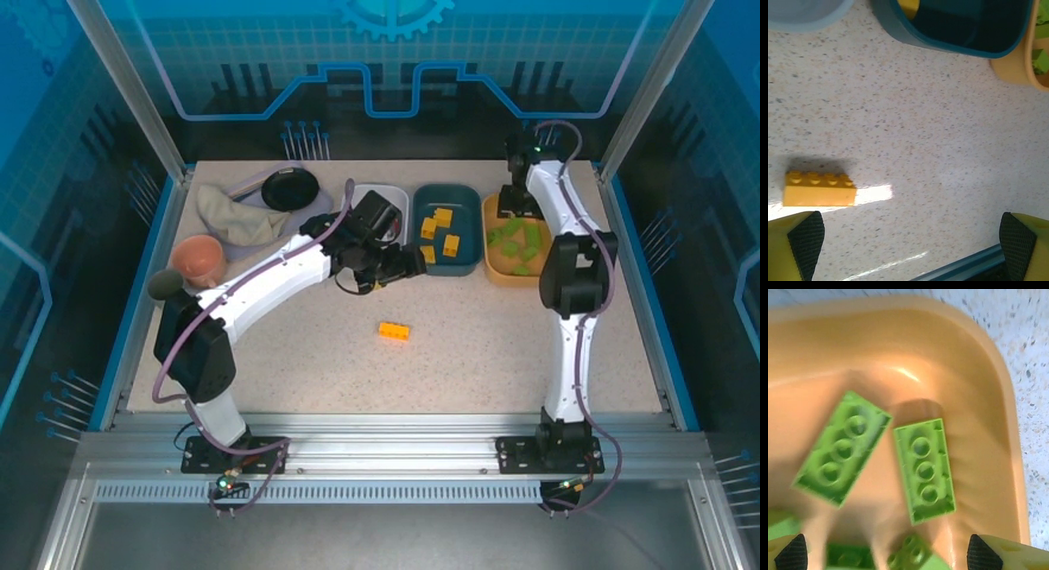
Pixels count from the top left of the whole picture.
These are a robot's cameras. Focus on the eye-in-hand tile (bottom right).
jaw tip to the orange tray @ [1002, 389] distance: 84 millimeters
